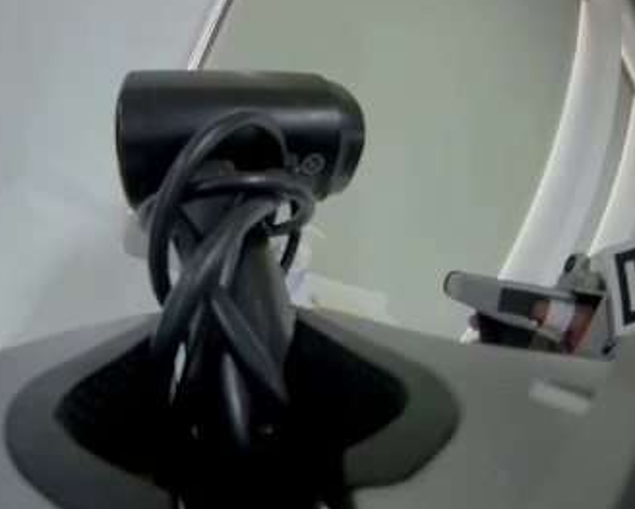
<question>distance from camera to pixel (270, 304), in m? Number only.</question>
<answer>0.110</answer>
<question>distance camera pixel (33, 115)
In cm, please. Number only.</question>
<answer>36.7</answer>
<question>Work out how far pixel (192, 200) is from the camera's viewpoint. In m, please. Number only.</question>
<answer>0.099</answer>
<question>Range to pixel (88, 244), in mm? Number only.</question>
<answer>417</answer>
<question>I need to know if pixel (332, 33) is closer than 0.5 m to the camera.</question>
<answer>no</answer>
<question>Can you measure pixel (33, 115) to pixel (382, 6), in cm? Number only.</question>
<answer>96.2</answer>
